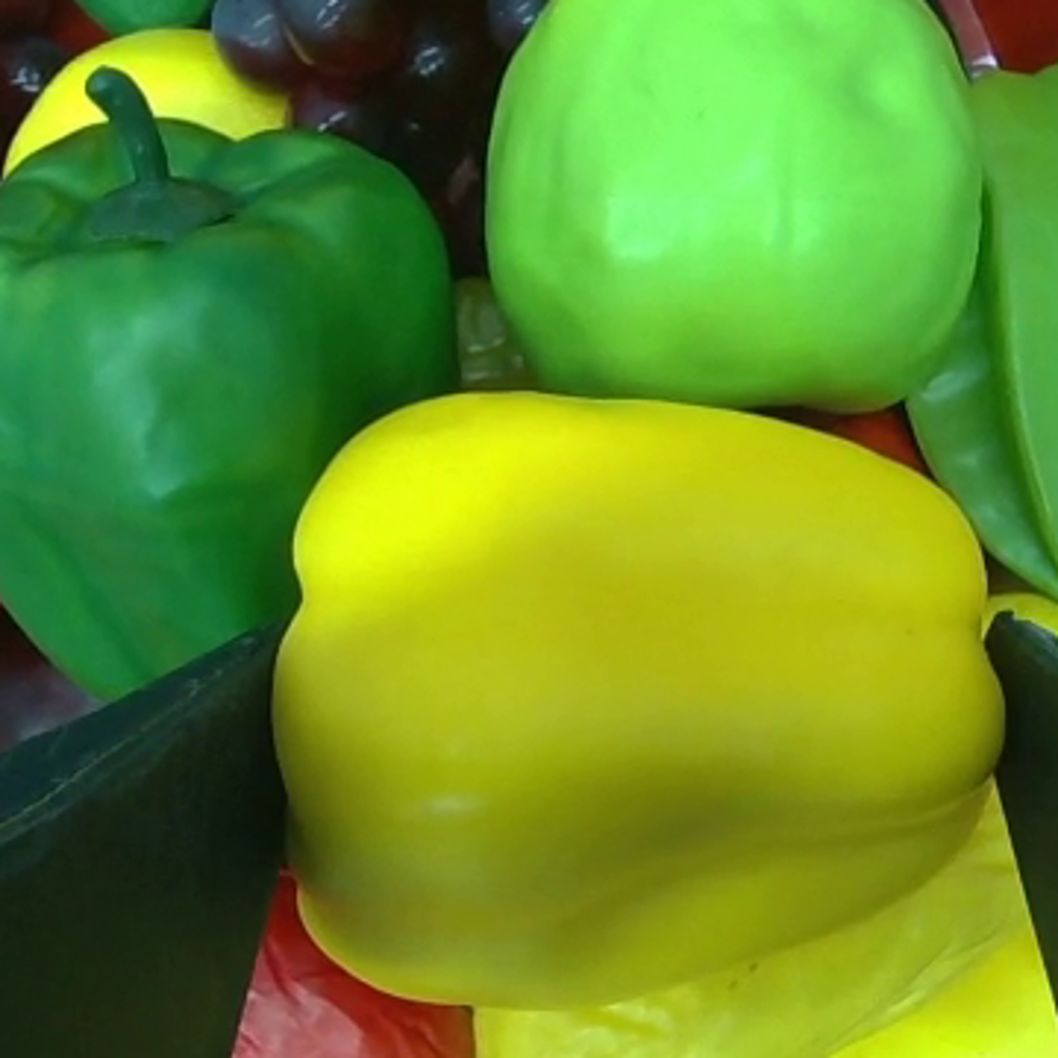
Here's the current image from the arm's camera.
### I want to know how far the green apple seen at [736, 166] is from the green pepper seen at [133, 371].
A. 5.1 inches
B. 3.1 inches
B.

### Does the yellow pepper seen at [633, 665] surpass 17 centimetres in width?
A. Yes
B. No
B.

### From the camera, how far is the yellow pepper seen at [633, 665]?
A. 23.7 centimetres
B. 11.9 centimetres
B.

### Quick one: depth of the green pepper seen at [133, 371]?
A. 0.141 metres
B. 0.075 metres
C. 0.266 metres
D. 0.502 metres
A.

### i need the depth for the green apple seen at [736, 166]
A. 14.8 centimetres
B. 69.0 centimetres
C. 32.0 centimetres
A.

